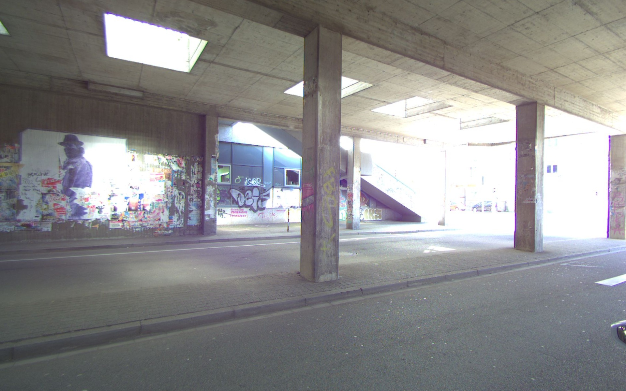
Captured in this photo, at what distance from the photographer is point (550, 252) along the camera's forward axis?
28.2 ft

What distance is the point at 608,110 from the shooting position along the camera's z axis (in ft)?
38.9

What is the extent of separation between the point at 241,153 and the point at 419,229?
9959 mm

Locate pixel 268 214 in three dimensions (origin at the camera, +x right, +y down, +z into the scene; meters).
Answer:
(-2.59, 0.87, 17.55)

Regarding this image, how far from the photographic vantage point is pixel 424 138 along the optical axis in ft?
61.3

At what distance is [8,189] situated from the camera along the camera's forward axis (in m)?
9.48

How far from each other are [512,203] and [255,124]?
11172 mm

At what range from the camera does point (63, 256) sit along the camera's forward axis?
7.72 meters

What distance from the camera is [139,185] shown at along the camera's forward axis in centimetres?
1126

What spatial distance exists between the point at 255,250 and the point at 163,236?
4272mm

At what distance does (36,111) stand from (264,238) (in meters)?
7.97

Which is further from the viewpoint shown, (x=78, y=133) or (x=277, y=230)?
(x=277, y=230)

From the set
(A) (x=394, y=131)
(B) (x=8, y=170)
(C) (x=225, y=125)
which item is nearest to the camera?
(B) (x=8, y=170)

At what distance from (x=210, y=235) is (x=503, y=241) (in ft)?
33.9

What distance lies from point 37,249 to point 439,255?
35.0ft

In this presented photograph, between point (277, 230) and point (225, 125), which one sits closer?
point (277, 230)

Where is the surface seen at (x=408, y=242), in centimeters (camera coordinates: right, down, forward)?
(308, 144, 1068)

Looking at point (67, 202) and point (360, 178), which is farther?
point (360, 178)

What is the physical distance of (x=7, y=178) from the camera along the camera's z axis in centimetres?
946

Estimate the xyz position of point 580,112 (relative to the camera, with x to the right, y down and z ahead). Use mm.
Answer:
(8697, -2692, 10534)

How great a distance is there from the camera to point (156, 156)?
37.8 ft

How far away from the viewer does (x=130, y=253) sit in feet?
27.3

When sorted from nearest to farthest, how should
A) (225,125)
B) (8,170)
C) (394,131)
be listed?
1. (8,170)
2. (225,125)
3. (394,131)
